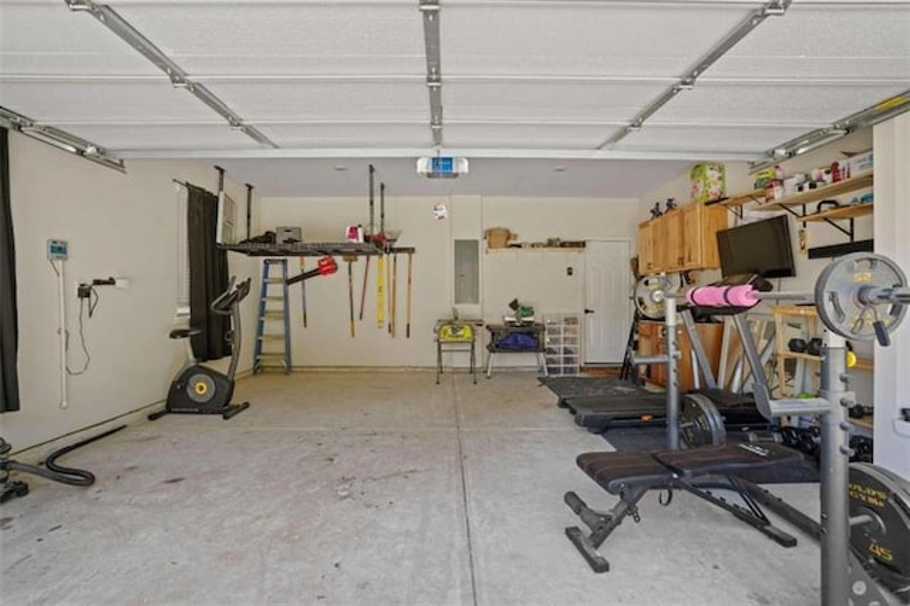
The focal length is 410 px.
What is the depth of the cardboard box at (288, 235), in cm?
573.4
